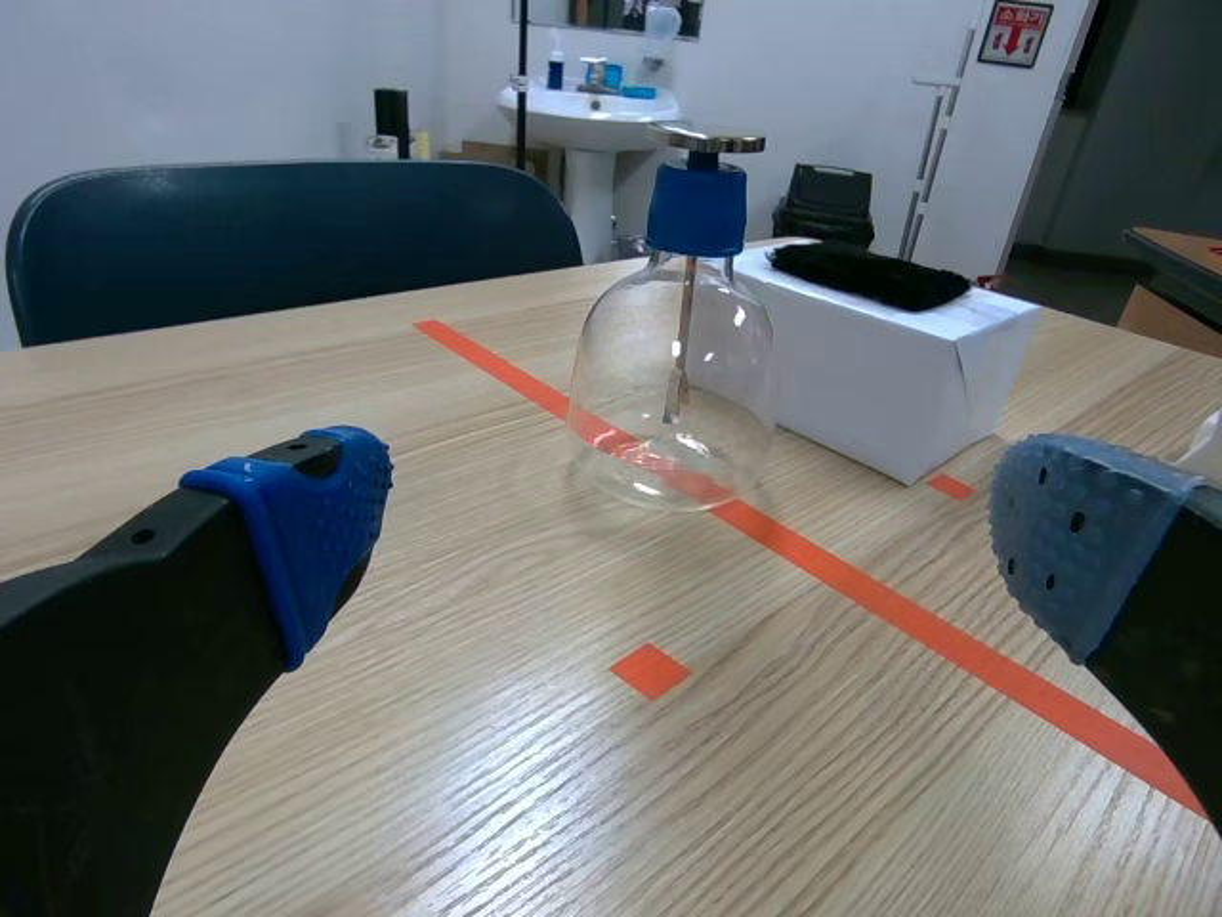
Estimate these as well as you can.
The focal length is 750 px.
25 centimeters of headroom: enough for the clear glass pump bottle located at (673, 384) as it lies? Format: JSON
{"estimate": true}
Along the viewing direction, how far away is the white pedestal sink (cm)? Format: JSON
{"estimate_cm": 218.2}
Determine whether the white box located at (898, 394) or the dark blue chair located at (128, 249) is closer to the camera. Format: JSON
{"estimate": "white box"}
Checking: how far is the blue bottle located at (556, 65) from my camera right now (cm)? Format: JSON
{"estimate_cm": 236.2}
